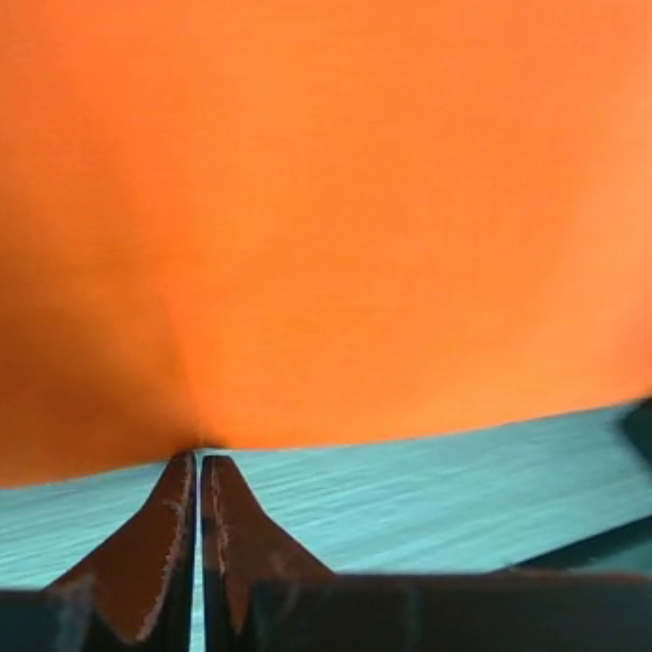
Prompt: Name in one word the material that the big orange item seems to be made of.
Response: Fabric

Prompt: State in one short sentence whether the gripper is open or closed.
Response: The gripper is almost fully closed.

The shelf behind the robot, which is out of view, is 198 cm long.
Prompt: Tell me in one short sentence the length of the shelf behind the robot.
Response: The shelf behind the robot is 198 cm long.

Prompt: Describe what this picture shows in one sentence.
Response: A close-up from a gripper camera shows the two dark, pointed gripper fingers at the edge of a smooth orange cloth, with a pale teal, streaked surface below it.

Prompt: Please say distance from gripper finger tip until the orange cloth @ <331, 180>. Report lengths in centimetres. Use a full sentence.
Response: The Euclidean distance from the gripper fingertips to the orange cloth @ <331, 180> is 6.1 cm.

